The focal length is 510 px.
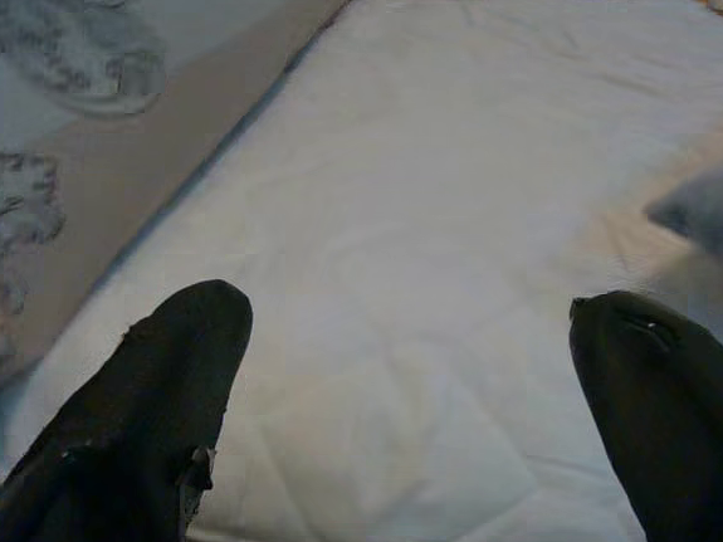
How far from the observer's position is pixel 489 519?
264 mm

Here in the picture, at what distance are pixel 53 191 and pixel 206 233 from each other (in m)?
0.11

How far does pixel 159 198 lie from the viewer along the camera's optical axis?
0.42 metres

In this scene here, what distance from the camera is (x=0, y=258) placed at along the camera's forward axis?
11.58 inches

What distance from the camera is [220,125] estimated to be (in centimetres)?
51.3

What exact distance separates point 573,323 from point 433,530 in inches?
8.18

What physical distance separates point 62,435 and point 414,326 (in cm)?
28.2

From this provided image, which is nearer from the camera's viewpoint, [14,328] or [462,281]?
[14,328]

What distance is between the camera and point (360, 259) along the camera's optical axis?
385 mm

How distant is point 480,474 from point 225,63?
45.1cm

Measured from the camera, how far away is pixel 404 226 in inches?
16.38

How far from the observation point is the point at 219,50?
50.8cm

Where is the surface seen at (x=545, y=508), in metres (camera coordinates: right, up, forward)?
(0.095, -0.123, 0.263)

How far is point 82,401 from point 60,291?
31.0cm

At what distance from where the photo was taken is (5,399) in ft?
0.99

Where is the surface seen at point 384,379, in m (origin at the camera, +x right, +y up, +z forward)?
(0.014, -0.064, 0.306)

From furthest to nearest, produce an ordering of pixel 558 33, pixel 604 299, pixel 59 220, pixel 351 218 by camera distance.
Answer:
1. pixel 558 33
2. pixel 351 218
3. pixel 59 220
4. pixel 604 299

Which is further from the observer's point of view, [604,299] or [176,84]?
[176,84]

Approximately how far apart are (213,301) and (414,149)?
457 mm

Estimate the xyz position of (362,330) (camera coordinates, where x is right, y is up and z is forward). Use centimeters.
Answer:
(0.1, -3.8, 33.2)

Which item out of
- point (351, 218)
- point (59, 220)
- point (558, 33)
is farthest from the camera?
point (558, 33)

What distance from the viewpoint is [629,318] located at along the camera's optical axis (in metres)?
0.08

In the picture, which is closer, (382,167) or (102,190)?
(102,190)
